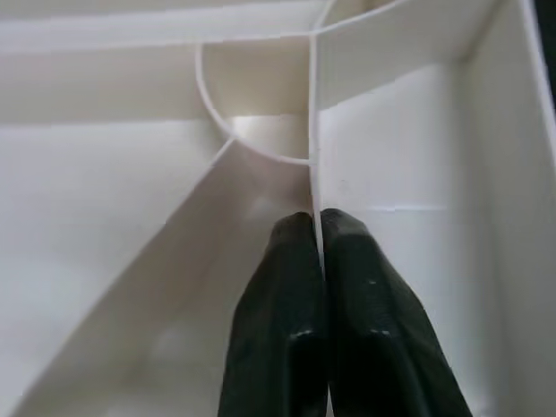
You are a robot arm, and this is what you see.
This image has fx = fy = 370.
> Point (385, 143) is how far from point (340, 402)? (in cm) Round it.
8
> Point (473, 197) is how far from point (447, 254)? (in cm) Round it.
2
> Point (139, 144) is how far from point (450, 198)? (in cm) Round it.
11
